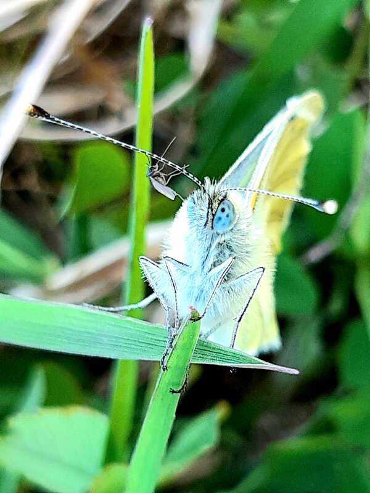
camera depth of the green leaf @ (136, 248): 5.0 cm.
